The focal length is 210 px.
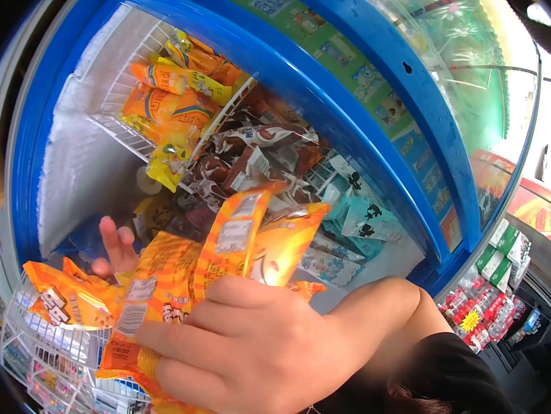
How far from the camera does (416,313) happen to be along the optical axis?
193mm

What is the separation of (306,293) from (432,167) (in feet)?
0.652

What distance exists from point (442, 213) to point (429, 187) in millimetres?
61

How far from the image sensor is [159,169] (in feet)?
0.980

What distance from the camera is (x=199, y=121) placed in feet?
1.044

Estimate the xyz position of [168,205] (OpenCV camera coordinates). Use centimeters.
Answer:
(-37.6, -0.8, 67.5)

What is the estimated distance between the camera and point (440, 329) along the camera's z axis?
171 millimetres

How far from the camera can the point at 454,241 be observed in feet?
0.875

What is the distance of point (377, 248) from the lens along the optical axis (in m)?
0.419

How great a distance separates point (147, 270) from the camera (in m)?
0.163

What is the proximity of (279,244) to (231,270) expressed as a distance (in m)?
0.039

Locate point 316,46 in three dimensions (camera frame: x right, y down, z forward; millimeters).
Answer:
(32, -134, 137)

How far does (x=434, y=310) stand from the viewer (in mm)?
192

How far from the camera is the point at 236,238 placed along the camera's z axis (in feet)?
0.512

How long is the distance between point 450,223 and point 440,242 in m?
0.035

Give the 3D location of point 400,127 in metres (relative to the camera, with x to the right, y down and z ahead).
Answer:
(0.120, -0.079, 0.170)
